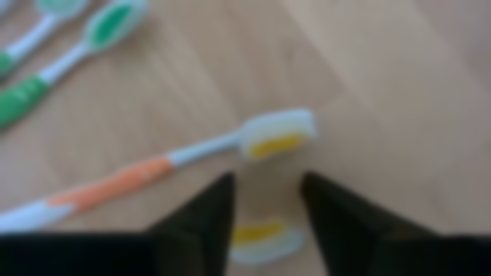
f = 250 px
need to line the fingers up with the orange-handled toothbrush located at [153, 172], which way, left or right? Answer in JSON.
{"result": "left"}
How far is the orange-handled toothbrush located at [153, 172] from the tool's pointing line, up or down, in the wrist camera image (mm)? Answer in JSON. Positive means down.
{"down_mm": -7}
